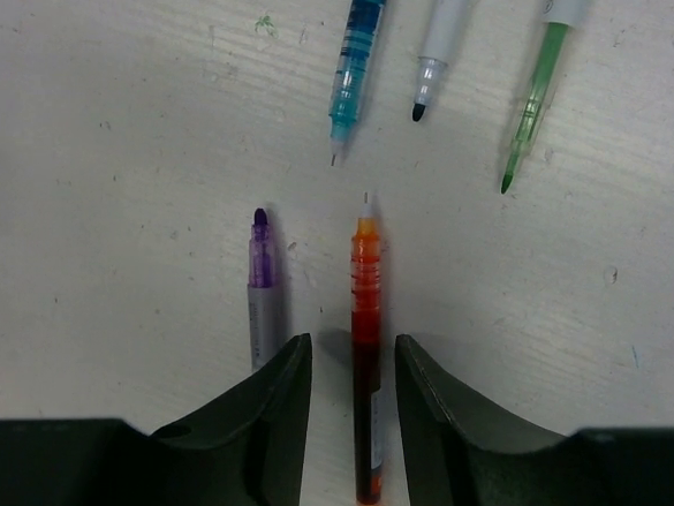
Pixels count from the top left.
Along the camera's viewing axis, the uncapped orange pen at column 368, row 267 is 5.6 inches out.
From the uncapped orange pen at column 368, row 267 to the purple pen at column 263, row 280 it is 1.4 inches.
The distance between the lens and the purple pen at column 263, row 280 is 6.0 inches.
The nearer to the camera, of the spot at column 149, row 310 and the spot at column 507, row 394, is the spot at column 507, row 394.
The spot at column 592, row 194 sits 5.1 inches from the camera.
